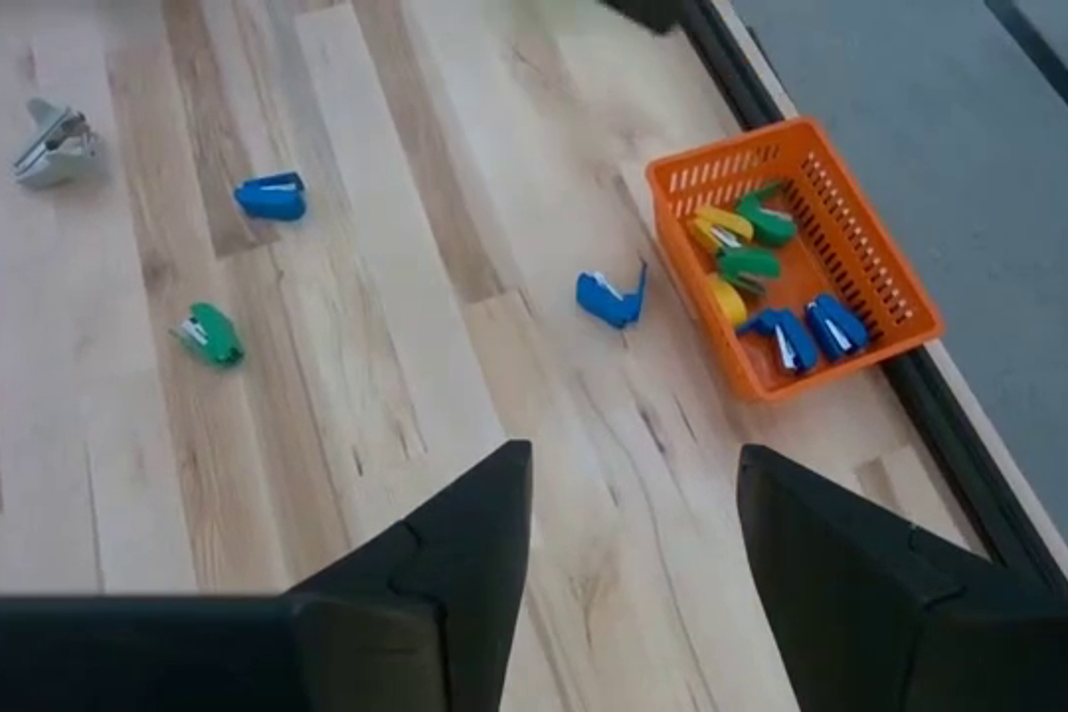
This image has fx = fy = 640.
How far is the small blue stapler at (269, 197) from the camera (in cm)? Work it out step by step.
Physical size ~ 3.8 cm
Endpoints: (238, 201), (301, 195)
Size in pixels = sqrt((301 - 238)**2 + (201 - 195)**2) = 63 px
Depth = focal length * physical size / size in pixels = 640 * 3.8 / 63 = 38.6 cm
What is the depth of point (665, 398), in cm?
37.8
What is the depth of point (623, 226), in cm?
41.8
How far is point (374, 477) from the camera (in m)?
0.354
